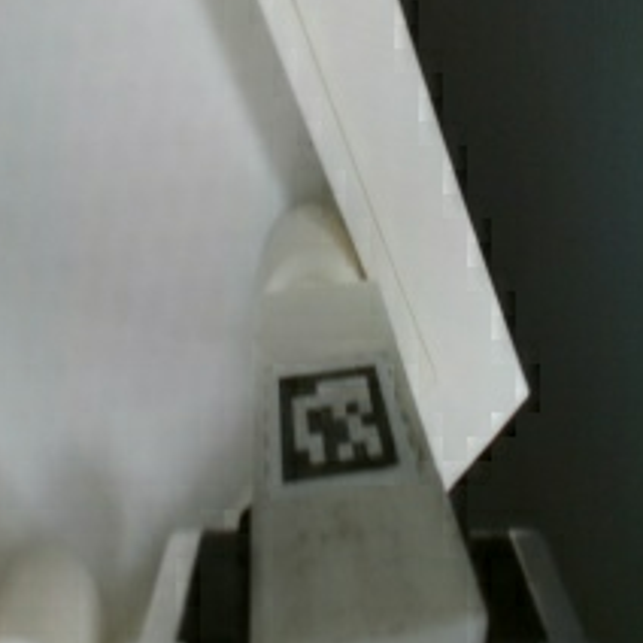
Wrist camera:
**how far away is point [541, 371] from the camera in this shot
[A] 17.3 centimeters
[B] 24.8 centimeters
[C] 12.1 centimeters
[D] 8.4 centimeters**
A

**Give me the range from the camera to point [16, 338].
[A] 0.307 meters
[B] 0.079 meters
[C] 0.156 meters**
C

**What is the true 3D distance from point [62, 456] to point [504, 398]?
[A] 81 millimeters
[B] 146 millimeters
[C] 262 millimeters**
B

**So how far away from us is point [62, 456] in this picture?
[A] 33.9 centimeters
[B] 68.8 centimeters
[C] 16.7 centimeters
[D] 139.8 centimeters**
C

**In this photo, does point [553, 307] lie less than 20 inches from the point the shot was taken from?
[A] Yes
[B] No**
A

